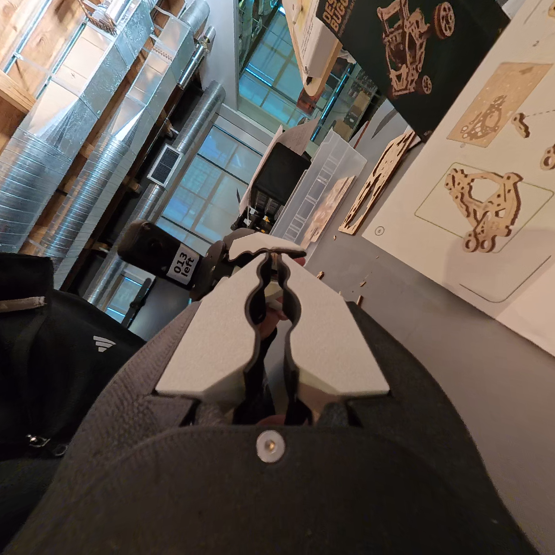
Say which is nearer to the lens: the surface at x=179, y=20 or the surface at x=505, y=3.
A) the surface at x=179, y=20
B) the surface at x=505, y=3
B
What is the distance between the camera and the surface at x=294, y=262?
A) 2.5 inches
B) 4.7 inches
B
Quick one: depth of the surface at x=26, y=293?
A) 5.2 inches
B) 17.5 inches
C) 9.5 inches
C
What's the camera's distance to the surface at x=315, y=114?
A) 57.7 inches
B) 196.4 inches
C) 86.8 inches
D) 130.6 inches
B
Which is closer: the surface at x=20, y=256, the surface at x=534, y=322?
A) the surface at x=534, y=322
B) the surface at x=20, y=256
A
